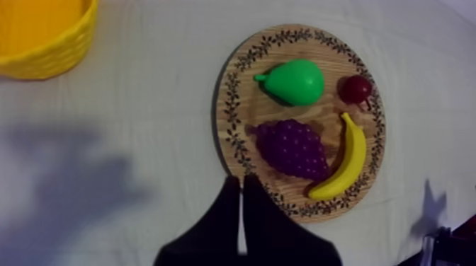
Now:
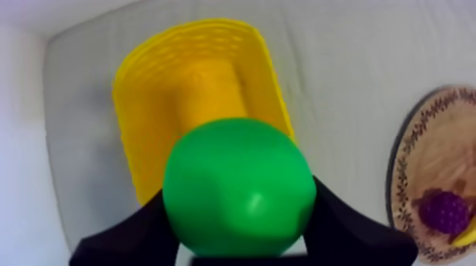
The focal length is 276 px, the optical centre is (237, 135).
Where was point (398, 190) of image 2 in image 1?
[226, 108]
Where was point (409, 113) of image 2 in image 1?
[248, 37]
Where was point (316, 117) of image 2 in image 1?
[144, 23]
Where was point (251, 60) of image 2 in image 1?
out of view
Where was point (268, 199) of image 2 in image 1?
out of view
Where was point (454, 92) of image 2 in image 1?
[308, 30]
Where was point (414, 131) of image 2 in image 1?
[251, 52]
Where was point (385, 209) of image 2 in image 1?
[211, 130]
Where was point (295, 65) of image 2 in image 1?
out of view
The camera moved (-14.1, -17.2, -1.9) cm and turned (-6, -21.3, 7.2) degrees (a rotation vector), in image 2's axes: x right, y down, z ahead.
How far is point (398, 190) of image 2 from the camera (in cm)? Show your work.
In image 1: (226, 108)
Lens distortion: too large to triangulate
Estimated depth ~ 37.8 cm
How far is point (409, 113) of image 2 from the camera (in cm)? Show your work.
In image 1: (248, 37)
Lens distortion: too large to triangulate
Estimated depth ~ 39.0 cm
